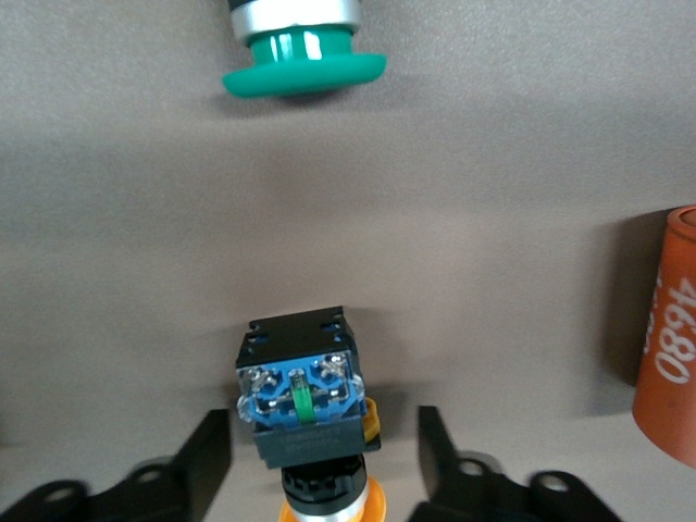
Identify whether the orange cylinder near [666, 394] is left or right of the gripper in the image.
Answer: Right.
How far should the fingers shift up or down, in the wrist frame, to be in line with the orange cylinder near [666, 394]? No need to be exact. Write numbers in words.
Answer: Up by two centimetres.
